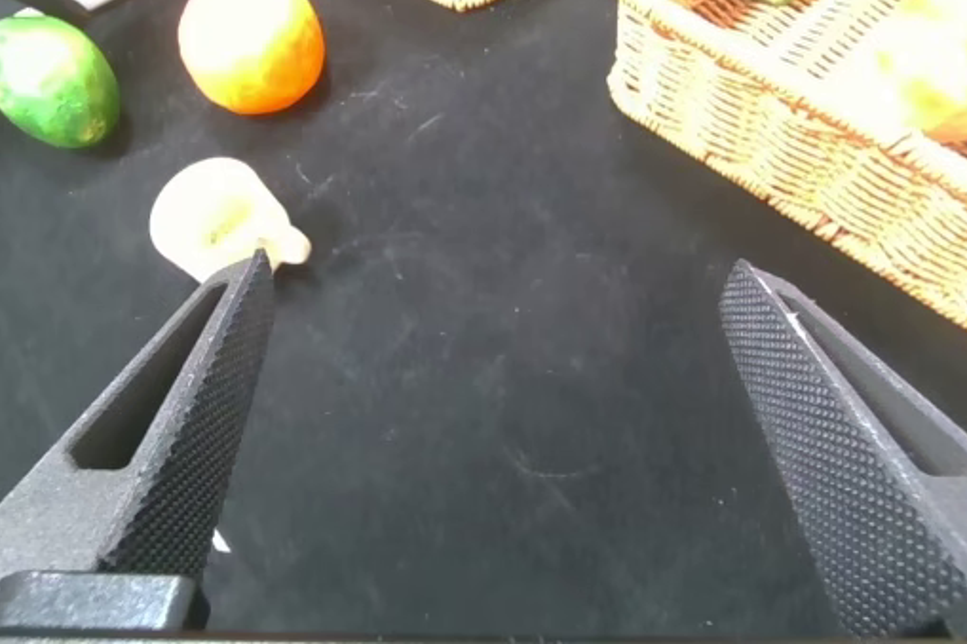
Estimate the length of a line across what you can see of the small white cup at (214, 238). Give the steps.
Real size ≈ 5.2 cm
Edges: (180, 266), (270, 193)
Size in pixels = √((270 - 180)² + (266 - 193)²) = 116 px
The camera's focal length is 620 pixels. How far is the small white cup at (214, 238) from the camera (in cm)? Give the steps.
Depth = focal length × real size / size in pixels = 620 × 5.2 / 116 = 27.8 cm
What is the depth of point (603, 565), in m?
0.23
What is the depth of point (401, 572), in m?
0.24
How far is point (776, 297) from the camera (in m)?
0.10
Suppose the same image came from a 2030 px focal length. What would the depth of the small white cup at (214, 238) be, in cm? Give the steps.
Depth = focal length × real size / size in pixels = 2030 × 5.2 / 116 = 91.0 cm
